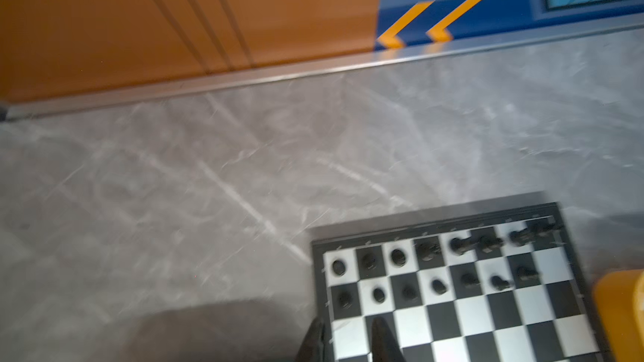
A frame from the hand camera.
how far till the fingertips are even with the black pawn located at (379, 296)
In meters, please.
0.143 m
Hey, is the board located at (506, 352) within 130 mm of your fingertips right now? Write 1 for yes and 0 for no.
0
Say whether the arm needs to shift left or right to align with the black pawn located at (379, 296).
right
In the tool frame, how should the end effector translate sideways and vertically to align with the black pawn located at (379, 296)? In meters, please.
right by 0.037 m, down by 0.144 m
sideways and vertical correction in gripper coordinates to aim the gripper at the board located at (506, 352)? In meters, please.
right by 0.174 m, down by 0.185 m
